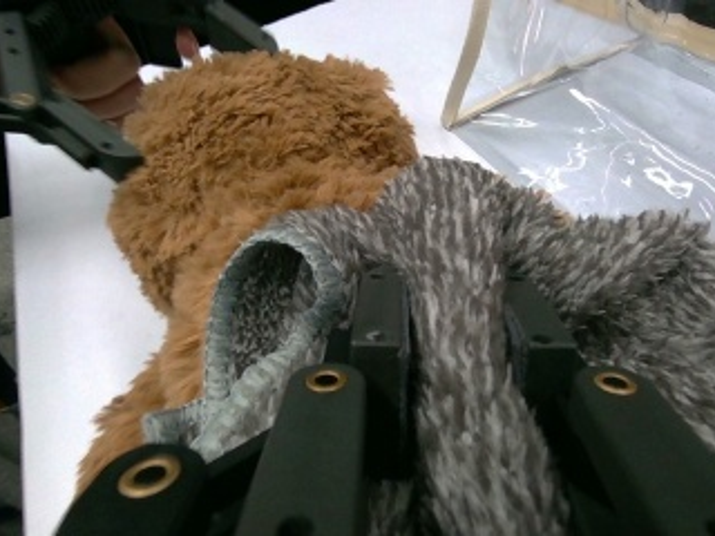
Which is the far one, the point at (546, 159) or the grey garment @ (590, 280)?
the point at (546, 159)
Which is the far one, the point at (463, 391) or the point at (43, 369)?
the point at (43, 369)
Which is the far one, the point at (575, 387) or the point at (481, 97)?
the point at (481, 97)
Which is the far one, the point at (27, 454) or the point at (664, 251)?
the point at (27, 454)
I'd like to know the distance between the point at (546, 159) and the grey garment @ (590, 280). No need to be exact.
24 cm
